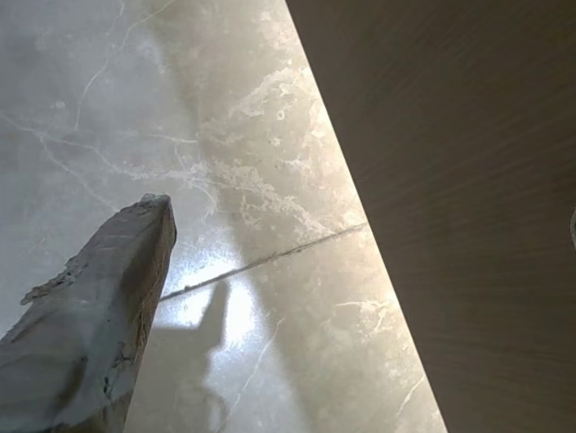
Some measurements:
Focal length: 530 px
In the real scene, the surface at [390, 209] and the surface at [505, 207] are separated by 11.9 cm, point to point.
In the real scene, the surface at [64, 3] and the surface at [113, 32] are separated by 5.5 cm, point to point.
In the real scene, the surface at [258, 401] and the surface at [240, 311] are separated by 9.8 cm, point to point.
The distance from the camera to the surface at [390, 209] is 36.8 cm.
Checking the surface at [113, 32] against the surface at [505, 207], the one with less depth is the surface at [505, 207].
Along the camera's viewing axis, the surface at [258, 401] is 56.3 cm out.
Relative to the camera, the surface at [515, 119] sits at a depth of 22.9 cm.
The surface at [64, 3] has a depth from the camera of 59.1 cm.
